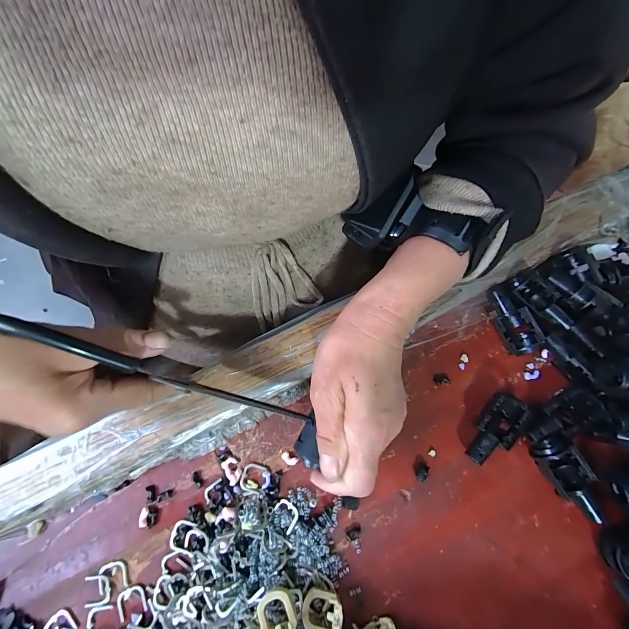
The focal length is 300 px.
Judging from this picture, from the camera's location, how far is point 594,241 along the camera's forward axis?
0.262 metres

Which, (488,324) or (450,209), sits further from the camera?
(488,324)

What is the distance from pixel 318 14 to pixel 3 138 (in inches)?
4.22

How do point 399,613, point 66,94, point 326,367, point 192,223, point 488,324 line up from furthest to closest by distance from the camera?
1. point 488,324
2. point 399,613
3. point 326,367
4. point 192,223
5. point 66,94

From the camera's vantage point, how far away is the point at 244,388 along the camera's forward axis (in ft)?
0.753

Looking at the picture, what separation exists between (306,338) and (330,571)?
6.25 inches

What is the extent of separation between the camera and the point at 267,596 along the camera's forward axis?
0.612 feet

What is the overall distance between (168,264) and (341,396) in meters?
0.159

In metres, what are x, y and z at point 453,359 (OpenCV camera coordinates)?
(0.113, 0.037, 0.247)

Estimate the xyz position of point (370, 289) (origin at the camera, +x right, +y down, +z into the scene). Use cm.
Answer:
(3.4, -1.5, 18.3)

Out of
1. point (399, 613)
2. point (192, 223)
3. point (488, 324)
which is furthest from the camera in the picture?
point (488, 324)

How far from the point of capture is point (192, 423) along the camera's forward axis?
0.224m

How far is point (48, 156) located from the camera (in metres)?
0.103

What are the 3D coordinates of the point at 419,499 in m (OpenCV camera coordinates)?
(0.076, 0.134, 0.219)

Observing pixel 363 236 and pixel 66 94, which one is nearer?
pixel 66 94

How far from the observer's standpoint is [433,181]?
7.59 inches

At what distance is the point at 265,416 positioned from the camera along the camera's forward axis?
0.235 meters

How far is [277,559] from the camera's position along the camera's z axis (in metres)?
0.199

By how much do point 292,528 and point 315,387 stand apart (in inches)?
4.43

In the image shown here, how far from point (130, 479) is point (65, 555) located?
63mm

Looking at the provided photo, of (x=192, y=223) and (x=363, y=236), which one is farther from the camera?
(x=363, y=236)

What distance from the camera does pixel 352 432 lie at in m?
0.168

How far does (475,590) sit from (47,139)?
32.9 cm
